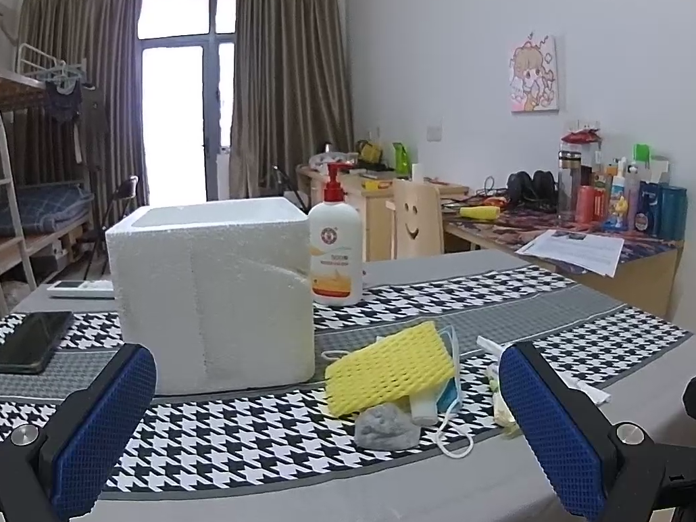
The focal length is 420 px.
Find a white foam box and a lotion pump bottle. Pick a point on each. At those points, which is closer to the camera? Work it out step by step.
White foam box: pixel (212, 295), depth ≈ 33.7 cm
Lotion pump bottle: pixel (335, 244), depth ≈ 55.1 cm
Comparison: 33.7 < 55.1
Closer to the camera: white foam box
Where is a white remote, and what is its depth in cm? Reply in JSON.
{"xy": [80, 289], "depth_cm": 57.2}
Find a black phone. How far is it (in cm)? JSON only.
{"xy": [31, 342], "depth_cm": 39.6}
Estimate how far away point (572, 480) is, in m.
0.063
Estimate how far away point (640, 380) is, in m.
0.315
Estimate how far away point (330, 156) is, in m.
3.162
